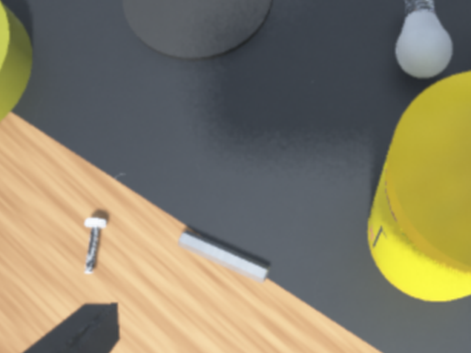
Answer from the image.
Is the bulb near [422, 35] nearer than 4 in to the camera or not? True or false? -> False
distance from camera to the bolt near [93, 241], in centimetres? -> 28.9 cm
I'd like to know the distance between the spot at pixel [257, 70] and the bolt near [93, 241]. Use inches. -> 4.9 in
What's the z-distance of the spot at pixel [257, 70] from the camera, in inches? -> 12.1 in
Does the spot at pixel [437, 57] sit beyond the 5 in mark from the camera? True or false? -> True
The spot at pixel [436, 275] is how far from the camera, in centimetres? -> 18.8 cm
